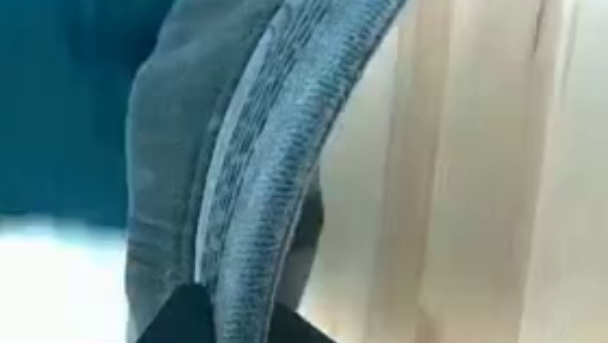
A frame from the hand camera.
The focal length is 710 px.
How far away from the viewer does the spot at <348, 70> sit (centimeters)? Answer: about 9.3 cm
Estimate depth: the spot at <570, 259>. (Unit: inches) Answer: about 10.3 in
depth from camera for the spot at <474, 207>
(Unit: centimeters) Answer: about 29.2 cm
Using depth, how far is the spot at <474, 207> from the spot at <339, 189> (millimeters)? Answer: about 75 mm
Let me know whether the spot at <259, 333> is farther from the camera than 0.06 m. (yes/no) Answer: yes
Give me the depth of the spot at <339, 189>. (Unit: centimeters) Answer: about 34.8 cm
